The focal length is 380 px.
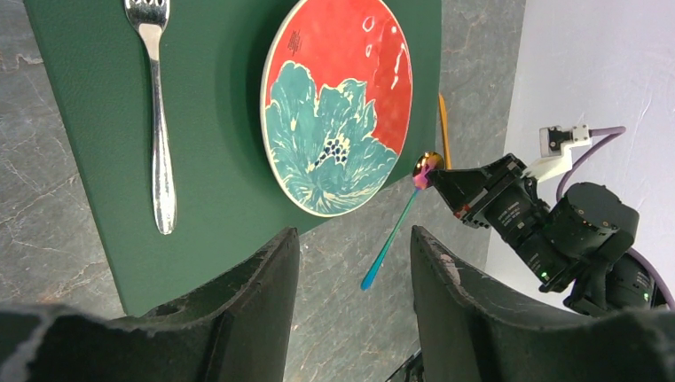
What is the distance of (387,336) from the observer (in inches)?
23.43

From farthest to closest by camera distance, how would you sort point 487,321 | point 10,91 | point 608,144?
point 608,144 > point 10,91 > point 487,321

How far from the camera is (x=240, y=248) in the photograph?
34.0cm

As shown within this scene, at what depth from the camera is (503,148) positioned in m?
0.834

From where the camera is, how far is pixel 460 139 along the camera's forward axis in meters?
0.648

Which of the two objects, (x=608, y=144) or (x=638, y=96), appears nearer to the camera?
(x=638, y=96)

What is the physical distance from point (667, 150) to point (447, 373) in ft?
2.778

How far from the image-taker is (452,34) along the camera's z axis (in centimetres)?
54.4

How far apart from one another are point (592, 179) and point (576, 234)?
1.708 ft

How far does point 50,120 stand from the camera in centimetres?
22.0

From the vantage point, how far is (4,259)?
22.0 cm

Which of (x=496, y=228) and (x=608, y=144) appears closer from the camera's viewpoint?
(x=496, y=228)

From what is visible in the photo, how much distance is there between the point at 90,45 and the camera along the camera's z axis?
225mm

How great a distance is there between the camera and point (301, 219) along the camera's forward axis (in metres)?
0.390

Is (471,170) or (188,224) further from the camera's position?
(471,170)

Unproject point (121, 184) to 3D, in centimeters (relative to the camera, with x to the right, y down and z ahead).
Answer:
(-13.9, -0.4, 25.5)

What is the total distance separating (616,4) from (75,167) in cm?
88.3

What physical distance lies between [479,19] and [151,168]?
21.94 inches

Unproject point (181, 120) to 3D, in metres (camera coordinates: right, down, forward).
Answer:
(-0.109, -0.050, 0.274)

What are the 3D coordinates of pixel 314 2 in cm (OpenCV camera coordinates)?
(-1.8, -15.2, 30.5)

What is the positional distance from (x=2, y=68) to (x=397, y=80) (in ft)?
1.088

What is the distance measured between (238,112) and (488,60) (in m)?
0.529

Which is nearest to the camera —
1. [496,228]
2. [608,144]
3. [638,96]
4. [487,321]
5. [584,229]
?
[487,321]
